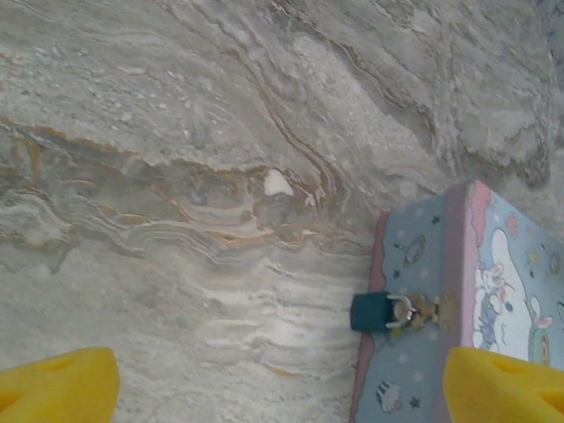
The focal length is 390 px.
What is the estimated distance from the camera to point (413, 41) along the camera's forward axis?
0.396m

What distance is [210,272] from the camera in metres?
0.210

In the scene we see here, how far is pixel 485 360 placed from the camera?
0.264 ft

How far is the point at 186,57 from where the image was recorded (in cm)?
23.8

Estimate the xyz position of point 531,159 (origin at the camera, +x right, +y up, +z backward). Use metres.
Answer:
(0.308, 0.064, -0.486)

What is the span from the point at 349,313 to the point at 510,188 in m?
0.289

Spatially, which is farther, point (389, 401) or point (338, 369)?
point (338, 369)

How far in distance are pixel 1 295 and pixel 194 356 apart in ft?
0.294

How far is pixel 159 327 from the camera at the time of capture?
0.188 metres

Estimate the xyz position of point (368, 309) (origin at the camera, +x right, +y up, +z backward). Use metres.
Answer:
(0.055, -0.062, -0.248)

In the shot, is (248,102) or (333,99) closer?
(248,102)

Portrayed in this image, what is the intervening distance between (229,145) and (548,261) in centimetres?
23.4

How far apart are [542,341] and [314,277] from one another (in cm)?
14.7

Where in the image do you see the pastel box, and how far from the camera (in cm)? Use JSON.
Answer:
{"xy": [484, 272], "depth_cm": 22.5}

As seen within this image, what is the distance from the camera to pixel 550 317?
255 mm

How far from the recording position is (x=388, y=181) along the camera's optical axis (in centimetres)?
31.6

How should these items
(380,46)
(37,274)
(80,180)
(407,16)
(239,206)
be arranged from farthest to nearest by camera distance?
(407,16), (380,46), (239,206), (80,180), (37,274)

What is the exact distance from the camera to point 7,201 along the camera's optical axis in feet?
0.543
